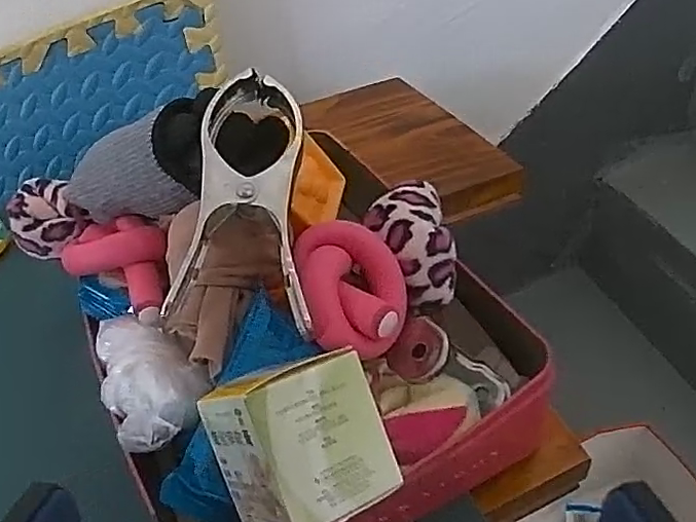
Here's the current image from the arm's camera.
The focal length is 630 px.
If the large metal clip @ (246, 191) were picked up and set down at the red box @ (479, 454), it would have traveled across the image to the right.
The position of the pink foam curler @ (351, 274), relative to the large metal clip @ (246, 191) in the camera's left/right, up/down and forward/back directions, is 4 cm to the right, 3 cm down and 2 cm forward.
The vertical direction in the picture that takes the pink foam curler @ (351, 274) to the yellow-green carton @ (315, 439) is down.
The side of the image the red box @ (479, 454) must move toward to reach the yellow-green carton @ (315, 439) is the left.
Vertical direction of the pink foam curler @ (351, 274) from the red box @ (479, 454) in the frame: up
